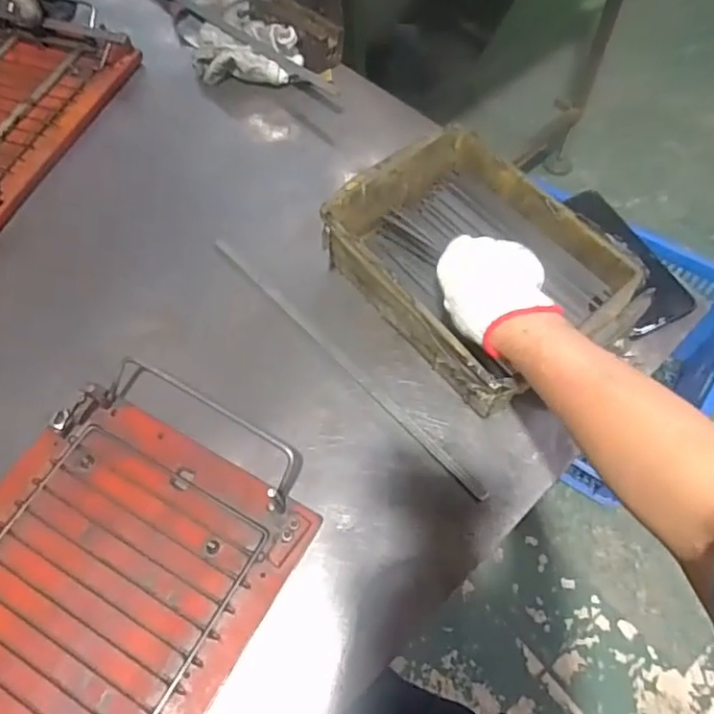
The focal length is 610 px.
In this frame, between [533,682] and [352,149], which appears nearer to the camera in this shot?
[352,149]

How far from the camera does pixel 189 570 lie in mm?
465

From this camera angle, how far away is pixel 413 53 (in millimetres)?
1757

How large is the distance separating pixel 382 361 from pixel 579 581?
2.603ft

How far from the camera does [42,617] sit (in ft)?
1.471

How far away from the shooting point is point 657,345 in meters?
0.564

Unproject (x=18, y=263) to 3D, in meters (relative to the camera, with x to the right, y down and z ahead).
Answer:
(-0.348, -0.096, 0.626)

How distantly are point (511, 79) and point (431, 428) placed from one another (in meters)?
1.561

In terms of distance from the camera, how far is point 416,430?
0.524m

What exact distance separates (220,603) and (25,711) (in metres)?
0.146

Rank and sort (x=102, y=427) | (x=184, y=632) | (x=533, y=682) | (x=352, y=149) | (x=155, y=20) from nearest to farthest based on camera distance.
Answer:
(x=184, y=632), (x=102, y=427), (x=352, y=149), (x=155, y=20), (x=533, y=682)

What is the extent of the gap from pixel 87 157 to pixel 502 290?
50.4cm

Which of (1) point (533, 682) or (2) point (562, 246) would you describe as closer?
(2) point (562, 246)

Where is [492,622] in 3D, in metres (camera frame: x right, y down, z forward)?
(0.244, 0.476, 1.094)

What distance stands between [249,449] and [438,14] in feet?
5.503

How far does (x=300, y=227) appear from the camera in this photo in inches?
24.97

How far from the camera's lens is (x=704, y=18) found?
1856 mm

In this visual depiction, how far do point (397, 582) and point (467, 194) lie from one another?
0.373 metres

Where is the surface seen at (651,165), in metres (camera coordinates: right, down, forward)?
(0.802, -0.522, 1.660)

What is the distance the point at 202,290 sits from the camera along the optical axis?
599 millimetres

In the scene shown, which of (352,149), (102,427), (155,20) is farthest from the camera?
(155,20)

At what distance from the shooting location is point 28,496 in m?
0.492

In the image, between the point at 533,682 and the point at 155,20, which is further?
the point at 533,682
